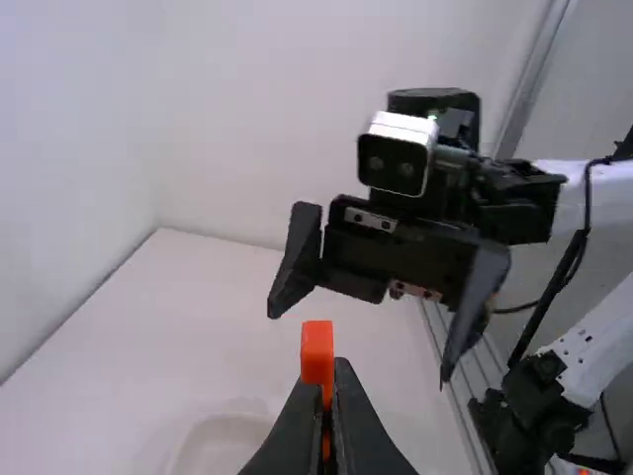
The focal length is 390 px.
**Quick one: the spot at (x=611, y=144) or the spot at (x=386, y=455), which is farther out from the camera?**
the spot at (x=611, y=144)

**For the log: distance between the spot at (x=472, y=72) and the spot at (x=611, y=144)? Answer in cm.**
37.3 cm

**Judge whether the spot at (x=399, y=55) lies more than 60 cm away from the camera.**
yes

**Distance of the spot at (x=472, y=352) from the lens? Answer in cm.**
74.0 cm

**Which sits further from the lens, the spot at (x=472, y=72) or the spot at (x=591, y=174)?**
the spot at (x=472, y=72)

**How much distance lies between the spot at (x=399, y=55) and the spot at (x=591, y=174), point to point? Answer in cm.**
61.7 cm

**Give the depth of the spot at (x=246, y=423) relative to the camera. Answer in cm.**
51.0 cm

